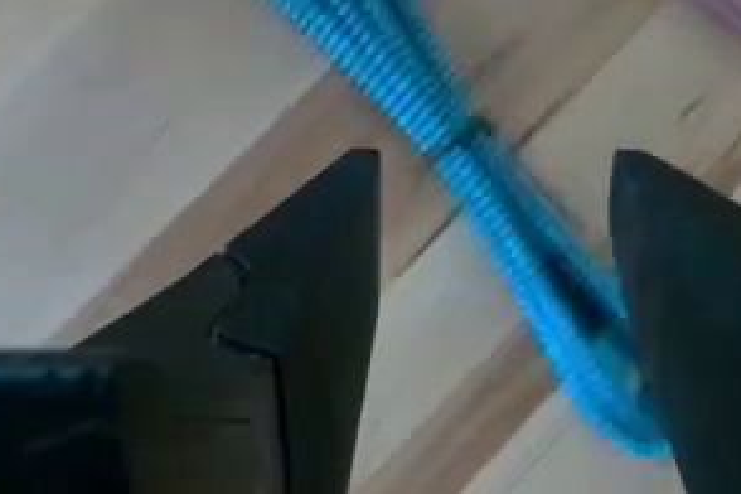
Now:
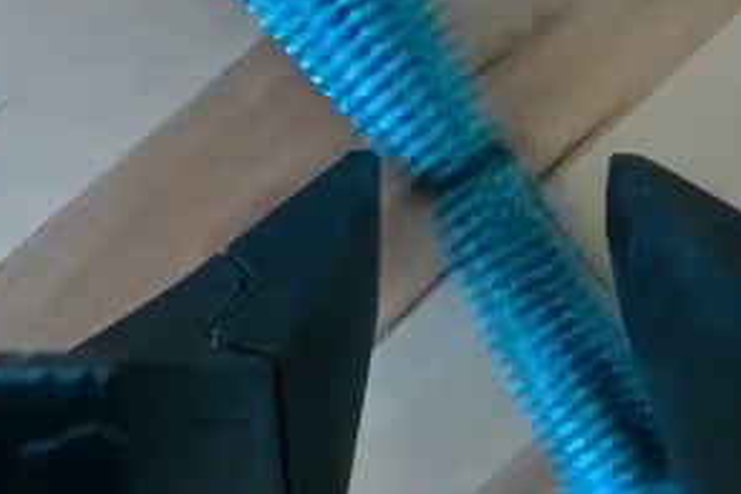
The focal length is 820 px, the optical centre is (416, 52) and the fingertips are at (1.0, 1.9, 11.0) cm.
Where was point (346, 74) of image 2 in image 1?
[384, 85]
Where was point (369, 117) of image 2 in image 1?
[399, 111]
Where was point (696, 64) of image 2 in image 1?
[612, 68]
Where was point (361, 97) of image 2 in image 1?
[394, 98]
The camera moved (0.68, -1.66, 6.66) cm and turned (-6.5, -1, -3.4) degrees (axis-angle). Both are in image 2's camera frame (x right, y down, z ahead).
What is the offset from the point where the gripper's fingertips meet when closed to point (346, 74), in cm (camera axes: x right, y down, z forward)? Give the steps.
In image 1: (384, 85)
Lens distortion: small
Corrected for the turn = (384, 85) rotated by (6.5, 1, 3.4) degrees = (399, -10)
Parallax in y = -10 − 74 = -84 px
Pixels from centre = -10 − 52 = -62 px
Depth = (focal length × move down − pixels from centre × move ahead) ÷ parallax = (820 × (-1.66) − (-62) × 6.66) ÷ (-84) = (-1361.2 − (-412.92)) ÷ (-84) = -948.28 ÷ (-84) = 11.3 cm
Right of the camera = (x − centre x) × depth ÷ focal length = (346 − 416) × 11.3 ÷ 820 = -1.0 cm
Down from the camera = (y − centre y) × depth ÷ focal length = (74 − 52) × 11.3 ÷ 820 = 0.3 cm
Offset = (right, down, depth) − fingertips = (-1.0, 0.3, 11.3) − (1.0, 1.9, 11.0) = (-2.0, -1.6, 0.3) cm
If I closed now, would that point be between the fingertips? maybe
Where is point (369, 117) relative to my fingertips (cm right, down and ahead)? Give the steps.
In image 1: (399, 111)
Lens distortion: small
Corrected for the turn = (399, 111) rotated by (6.5, 1, 3.4) degrees = (413, 17)
Parallax in y = 17 − 117 = -100 px
Pixels from centre = 17 − 52 = -35 px
Depth = (focal length × move down − pixels from centre × move ahead) ÷ parallax = (820 × (-1.66) − (-35) × 6.66) ÷ (-100) = (-1361.2 − (-233.1)) ÷ (-100) = -1128.1 ÷ (-100) = 11.3 cm
Right of the camera = (x − centre x) × depth ÷ focal length = (369 − 416) × 11.3 ÷ 820 = -0.6 cm
Down from the camera = (y − centre y) × depth ÷ focal length = (117 − 52) × 11.3 ÷ 820 = 0.9 cm
Offset = (right, down, depth) − fingertips = (-0.6, 0.9, 11.3) − (1.0, 1.9, 11.0) = (-1.6, -1.0, 0.3) cm
If I closed now, would that point be between the fingertips? maybe
